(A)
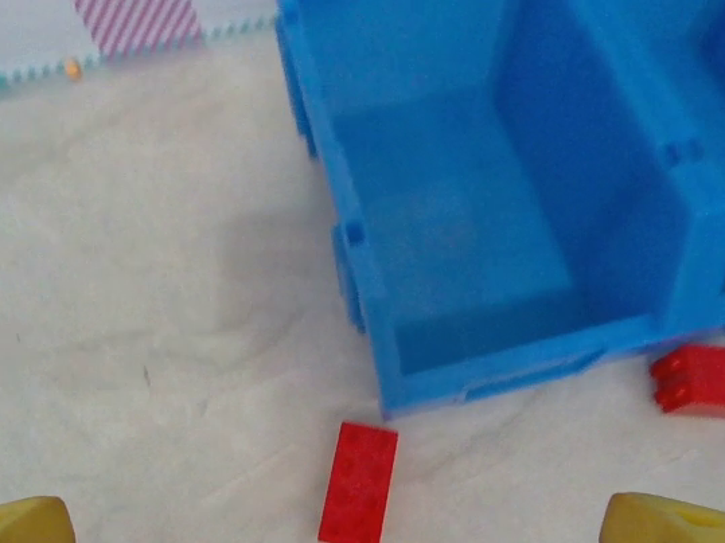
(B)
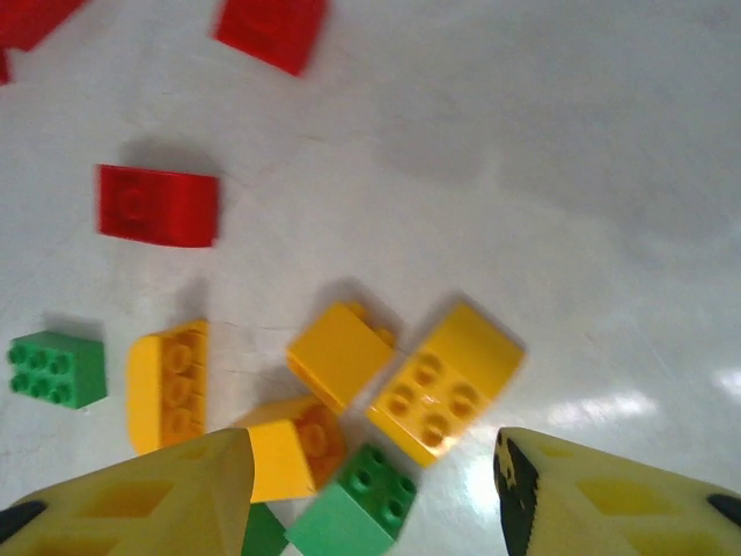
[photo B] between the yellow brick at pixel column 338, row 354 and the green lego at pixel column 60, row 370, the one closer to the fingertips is the yellow brick.
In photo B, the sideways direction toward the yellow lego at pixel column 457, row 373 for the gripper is right.
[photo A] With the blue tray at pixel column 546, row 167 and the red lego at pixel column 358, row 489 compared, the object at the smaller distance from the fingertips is the red lego.
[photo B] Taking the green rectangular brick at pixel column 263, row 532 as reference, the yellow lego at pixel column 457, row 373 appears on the right side in the photo.
